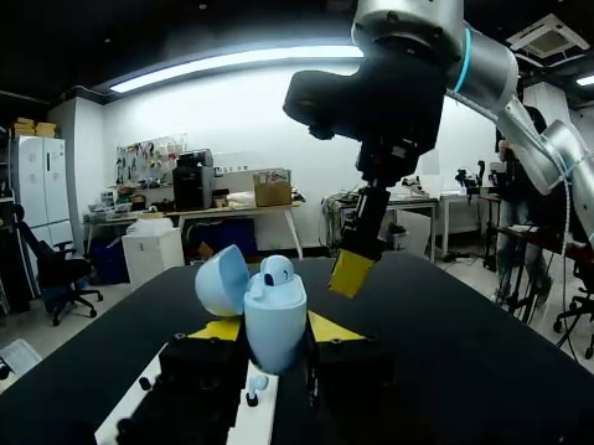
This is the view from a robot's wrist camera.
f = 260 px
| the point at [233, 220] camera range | 9ft |
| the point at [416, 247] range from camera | 9ft |
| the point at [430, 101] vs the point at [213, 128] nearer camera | the point at [430, 101] |
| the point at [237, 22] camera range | 8ft |
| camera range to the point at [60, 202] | 7ft |
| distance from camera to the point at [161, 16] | 7ft |
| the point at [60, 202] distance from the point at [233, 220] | 8ft |
